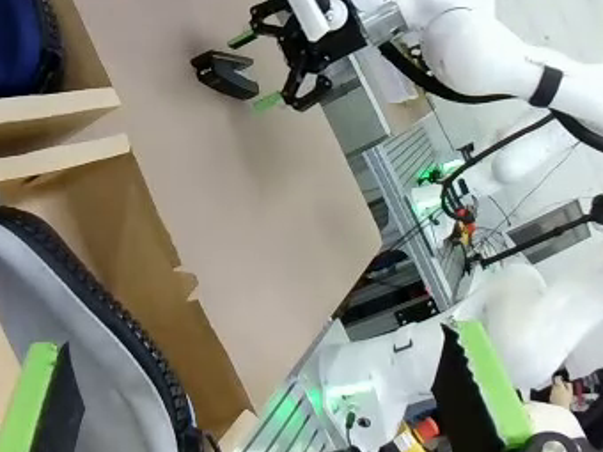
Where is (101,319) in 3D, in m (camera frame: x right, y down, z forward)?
(-0.111, 0.054, 0.347)

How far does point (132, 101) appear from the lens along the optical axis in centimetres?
64.0

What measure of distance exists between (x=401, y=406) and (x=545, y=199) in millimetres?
2427

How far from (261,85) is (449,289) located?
150.5cm

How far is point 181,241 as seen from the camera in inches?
24.80

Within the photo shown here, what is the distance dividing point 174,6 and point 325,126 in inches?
16.30

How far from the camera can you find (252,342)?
67.8cm

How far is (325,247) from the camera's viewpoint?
942 mm

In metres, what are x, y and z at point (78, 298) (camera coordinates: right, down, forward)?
(-0.123, 0.042, 0.343)

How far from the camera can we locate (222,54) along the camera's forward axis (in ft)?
2.678

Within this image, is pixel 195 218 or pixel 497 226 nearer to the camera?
pixel 195 218

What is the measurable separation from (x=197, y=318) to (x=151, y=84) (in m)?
0.311

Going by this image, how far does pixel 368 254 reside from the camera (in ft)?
3.560

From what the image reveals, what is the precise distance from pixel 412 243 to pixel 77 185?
1849 mm

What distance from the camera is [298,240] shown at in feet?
2.862

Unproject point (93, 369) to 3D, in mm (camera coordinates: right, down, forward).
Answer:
(-117, 84, 349)

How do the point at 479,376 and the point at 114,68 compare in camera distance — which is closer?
the point at 479,376

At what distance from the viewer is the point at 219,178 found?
742mm

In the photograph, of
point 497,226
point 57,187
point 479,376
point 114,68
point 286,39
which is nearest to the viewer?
point 479,376

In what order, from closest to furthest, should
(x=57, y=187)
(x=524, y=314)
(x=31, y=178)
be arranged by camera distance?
(x=31, y=178), (x=57, y=187), (x=524, y=314)

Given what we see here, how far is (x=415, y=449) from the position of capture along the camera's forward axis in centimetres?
114.9

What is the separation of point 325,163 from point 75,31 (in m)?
0.641

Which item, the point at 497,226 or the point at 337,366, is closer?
the point at 337,366
